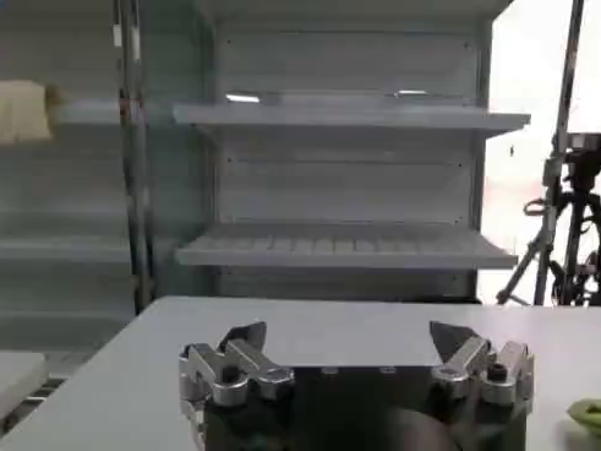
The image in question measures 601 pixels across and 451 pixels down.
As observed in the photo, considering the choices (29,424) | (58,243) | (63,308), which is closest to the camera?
(29,424)

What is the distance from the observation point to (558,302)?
116.2cm

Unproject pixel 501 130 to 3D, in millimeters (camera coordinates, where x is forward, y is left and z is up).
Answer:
(997, -513, 242)

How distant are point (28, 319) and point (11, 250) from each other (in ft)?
1.723

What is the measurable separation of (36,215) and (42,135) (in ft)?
1.810

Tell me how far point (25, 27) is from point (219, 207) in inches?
33.71

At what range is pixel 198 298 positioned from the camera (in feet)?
1.967

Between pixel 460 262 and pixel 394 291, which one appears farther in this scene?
pixel 394 291

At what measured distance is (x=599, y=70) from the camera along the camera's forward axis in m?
1.489

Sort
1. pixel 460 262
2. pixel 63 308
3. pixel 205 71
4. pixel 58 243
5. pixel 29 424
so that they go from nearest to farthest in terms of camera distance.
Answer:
pixel 29 424, pixel 460 262, pixel 58 243, pixel 205 71, pixel 63 308

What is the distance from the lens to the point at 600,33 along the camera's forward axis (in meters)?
1.466

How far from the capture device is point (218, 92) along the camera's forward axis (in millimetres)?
1385

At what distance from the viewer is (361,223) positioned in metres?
1.386

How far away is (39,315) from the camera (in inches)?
59.60

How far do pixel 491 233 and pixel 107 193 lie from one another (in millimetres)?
1366

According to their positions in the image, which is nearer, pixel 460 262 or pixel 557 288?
pixel 460 262

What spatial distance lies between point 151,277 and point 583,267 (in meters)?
1.166

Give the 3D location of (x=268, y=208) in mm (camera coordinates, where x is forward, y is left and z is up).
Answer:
(1414, 107, 57)

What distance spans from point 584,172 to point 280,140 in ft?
3.061

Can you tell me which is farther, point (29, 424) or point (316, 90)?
point (316, 90)

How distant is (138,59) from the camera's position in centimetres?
90.6

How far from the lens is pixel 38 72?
1.414 metres

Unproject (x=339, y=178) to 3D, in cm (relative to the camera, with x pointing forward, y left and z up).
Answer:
(137.9, -13.6, 16.1)
